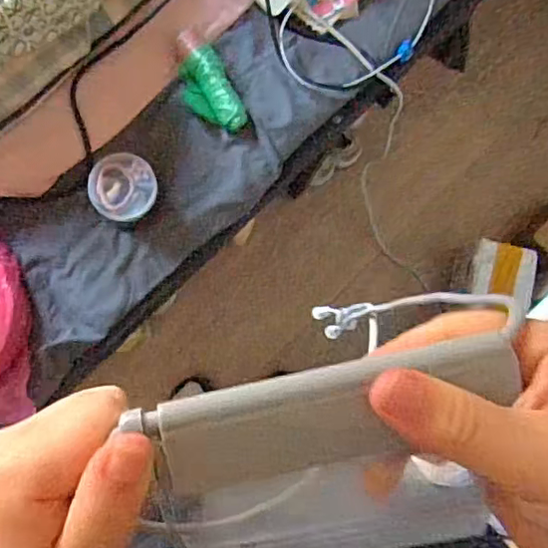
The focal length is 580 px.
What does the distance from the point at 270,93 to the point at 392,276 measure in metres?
0.549

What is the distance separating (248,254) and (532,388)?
3.308 feet

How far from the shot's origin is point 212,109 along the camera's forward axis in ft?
2.488

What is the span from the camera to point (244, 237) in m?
1.180

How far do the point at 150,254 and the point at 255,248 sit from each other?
1.513ft

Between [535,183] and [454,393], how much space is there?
115.5 centimetres

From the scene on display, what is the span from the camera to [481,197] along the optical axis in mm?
1261

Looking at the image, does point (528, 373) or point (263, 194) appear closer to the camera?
point (528, 373)

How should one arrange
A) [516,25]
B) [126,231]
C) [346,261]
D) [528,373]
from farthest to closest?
[516,25] → [346,261] → [126,231] → [528,373]

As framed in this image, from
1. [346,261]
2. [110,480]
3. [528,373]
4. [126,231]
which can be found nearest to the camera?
[110,480]

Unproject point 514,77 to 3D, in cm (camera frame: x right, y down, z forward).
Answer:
(50.6, -42.0, 129.5)

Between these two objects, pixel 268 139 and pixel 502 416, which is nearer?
pixel 502 416

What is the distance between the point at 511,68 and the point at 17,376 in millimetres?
1184

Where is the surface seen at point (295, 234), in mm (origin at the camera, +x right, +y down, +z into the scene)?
(41, -82, 1202)

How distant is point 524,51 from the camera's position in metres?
1.347

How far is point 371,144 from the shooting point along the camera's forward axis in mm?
1174

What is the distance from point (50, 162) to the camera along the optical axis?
734 mm

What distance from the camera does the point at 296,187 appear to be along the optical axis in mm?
1183

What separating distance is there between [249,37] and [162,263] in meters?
0.338

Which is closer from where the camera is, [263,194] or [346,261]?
[263,194]

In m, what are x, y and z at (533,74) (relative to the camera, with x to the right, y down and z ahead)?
(0.544, -0.425, 1.296)

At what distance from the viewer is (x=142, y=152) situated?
0.765 metres

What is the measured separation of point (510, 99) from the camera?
1.275 meters
